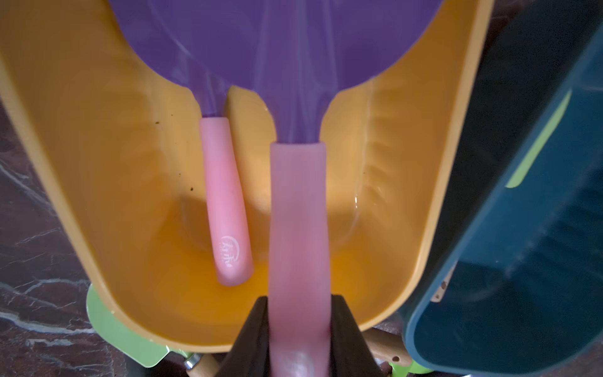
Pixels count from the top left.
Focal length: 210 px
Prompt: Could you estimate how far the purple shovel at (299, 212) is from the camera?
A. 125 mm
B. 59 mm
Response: B.

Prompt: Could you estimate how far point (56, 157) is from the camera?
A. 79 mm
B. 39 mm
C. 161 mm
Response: A.

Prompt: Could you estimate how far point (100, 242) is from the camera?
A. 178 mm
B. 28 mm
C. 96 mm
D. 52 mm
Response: C.

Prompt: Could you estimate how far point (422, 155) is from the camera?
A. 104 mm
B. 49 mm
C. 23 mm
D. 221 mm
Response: A.

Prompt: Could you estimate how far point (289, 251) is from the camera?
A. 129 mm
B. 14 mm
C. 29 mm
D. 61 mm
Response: D.

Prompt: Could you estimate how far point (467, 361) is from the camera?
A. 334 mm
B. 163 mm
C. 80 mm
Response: B.

